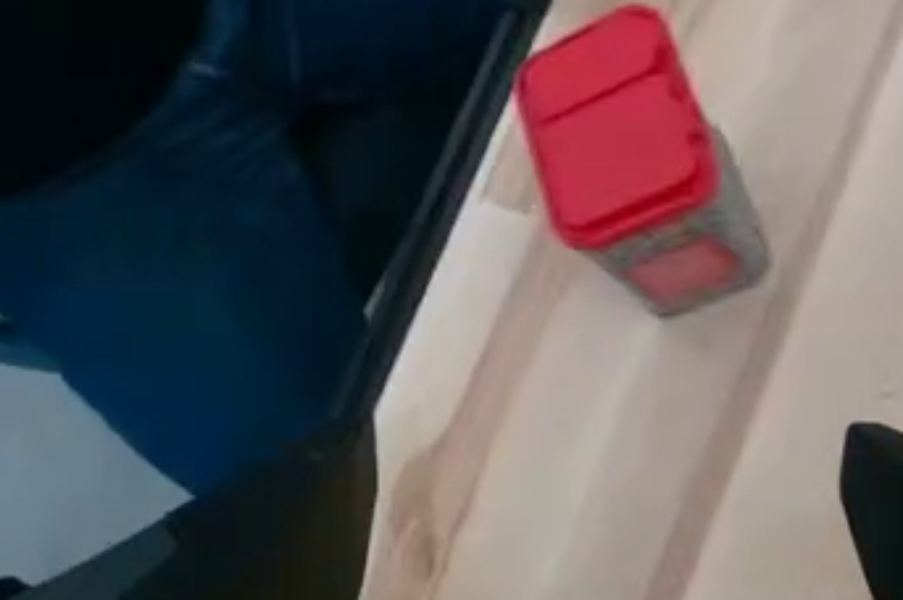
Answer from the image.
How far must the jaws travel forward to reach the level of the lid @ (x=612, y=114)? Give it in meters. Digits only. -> 0.140
